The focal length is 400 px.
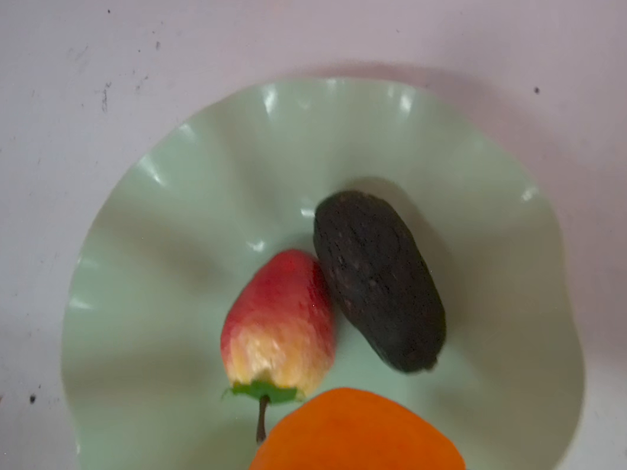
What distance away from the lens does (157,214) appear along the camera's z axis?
0.223m

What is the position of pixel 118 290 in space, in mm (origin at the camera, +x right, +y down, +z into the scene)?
(-98, 28, 213)

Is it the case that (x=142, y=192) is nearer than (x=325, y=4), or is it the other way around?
(x=142, y=192)

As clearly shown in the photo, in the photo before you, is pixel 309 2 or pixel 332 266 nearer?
pixel 332 266

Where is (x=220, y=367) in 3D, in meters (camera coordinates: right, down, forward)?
(-0.053, 0.072, 0.230)

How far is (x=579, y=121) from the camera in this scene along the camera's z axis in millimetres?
231

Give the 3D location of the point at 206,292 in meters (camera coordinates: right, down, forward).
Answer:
(-0.062, 0.033, 0.240)

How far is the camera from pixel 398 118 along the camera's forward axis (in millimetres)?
201

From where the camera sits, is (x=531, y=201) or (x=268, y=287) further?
(x=268, y=287)

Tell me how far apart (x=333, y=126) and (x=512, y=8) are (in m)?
0.153

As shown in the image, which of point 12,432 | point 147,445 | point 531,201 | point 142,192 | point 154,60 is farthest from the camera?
point 154,60

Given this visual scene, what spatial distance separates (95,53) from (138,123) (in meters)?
0.070

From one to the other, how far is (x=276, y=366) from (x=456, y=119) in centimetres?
13.6

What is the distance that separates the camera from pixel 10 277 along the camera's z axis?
284 millimetres

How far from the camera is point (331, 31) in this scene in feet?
0.932

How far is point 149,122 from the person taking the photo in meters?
0.295

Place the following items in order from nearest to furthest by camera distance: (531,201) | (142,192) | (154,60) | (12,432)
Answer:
(531,201)
(142,192)
(12,432)
(154,60)

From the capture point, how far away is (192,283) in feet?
0.775

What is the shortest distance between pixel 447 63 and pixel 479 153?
0.105 metres

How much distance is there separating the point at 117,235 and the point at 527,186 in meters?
0.199

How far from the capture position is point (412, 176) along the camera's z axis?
20.9 centimetres

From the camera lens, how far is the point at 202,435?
206 mm

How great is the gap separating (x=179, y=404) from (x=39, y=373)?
0.113m
